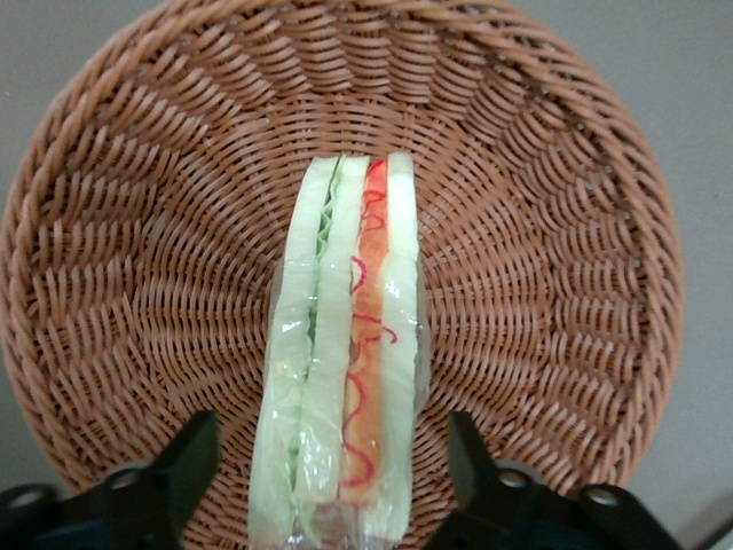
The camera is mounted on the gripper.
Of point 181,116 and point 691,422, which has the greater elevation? Point 181,116
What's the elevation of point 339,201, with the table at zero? 7 centimeters
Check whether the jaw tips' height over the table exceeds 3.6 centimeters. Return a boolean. True
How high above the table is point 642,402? 6 centimeters
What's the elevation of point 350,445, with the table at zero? 12 centimeters
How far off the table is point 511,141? 2 centimeters
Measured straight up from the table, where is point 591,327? 3 centimeters
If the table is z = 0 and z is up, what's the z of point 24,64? 0 centimeters
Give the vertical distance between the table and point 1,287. 6 centimeters
